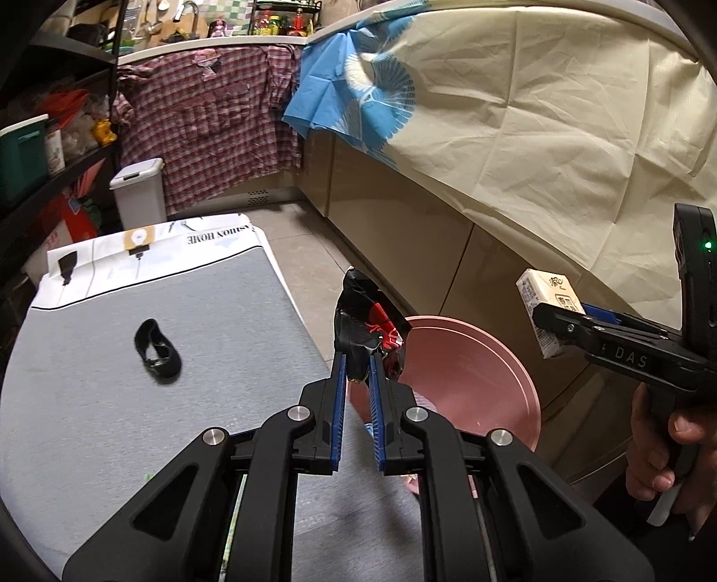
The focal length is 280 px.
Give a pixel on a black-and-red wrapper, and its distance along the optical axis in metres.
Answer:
[368,323], 0.149 metres

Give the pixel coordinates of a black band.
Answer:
[157,354]

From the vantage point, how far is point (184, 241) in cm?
37.1

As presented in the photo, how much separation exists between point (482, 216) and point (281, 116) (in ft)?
3.312

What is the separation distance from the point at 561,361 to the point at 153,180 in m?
1.190

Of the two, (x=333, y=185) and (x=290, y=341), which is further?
(x=333, y=185)

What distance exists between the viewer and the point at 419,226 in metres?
0.571

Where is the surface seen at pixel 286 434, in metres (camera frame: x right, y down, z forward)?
(-0.020, 0.039, 0.067)

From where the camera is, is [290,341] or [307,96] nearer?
[290,341]

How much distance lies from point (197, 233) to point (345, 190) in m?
0.543

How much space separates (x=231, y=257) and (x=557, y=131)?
0.466 m

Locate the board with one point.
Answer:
[112,381]

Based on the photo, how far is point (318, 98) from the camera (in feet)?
2.250

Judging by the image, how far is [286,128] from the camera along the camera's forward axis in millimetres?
993

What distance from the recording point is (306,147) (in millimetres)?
1022

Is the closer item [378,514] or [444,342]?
[378,514]

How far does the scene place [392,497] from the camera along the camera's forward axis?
0.506ft

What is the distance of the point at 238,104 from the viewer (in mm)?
840

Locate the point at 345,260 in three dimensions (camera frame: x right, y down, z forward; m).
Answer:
(-0.048, -0.109, 0.969)

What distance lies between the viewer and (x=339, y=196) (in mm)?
873
